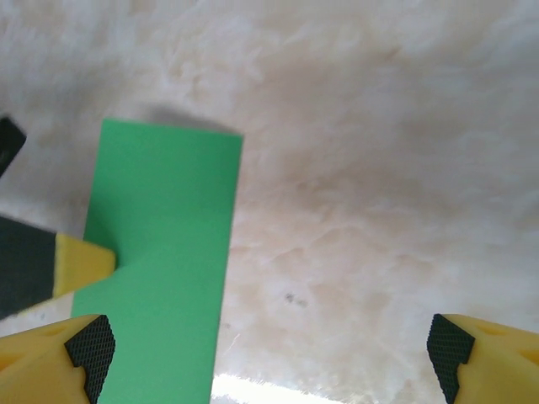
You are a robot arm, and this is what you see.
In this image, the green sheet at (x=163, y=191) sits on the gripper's left.
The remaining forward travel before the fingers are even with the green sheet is 14.7 centimeters.
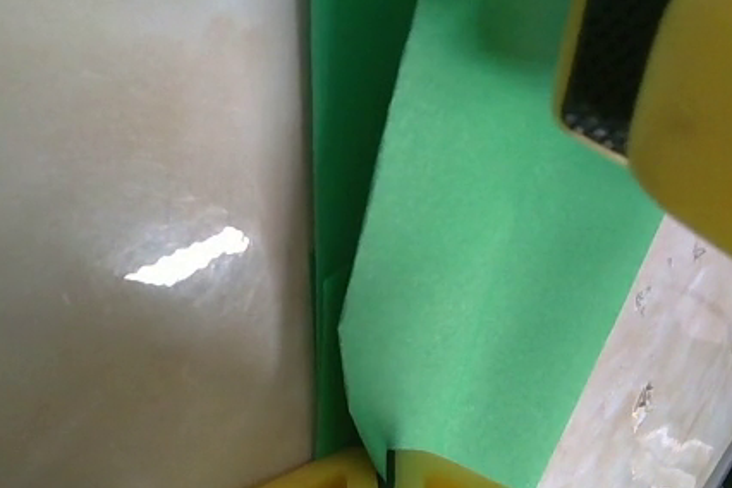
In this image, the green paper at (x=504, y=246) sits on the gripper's right.
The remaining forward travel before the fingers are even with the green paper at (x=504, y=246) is 2.1 centimeters.
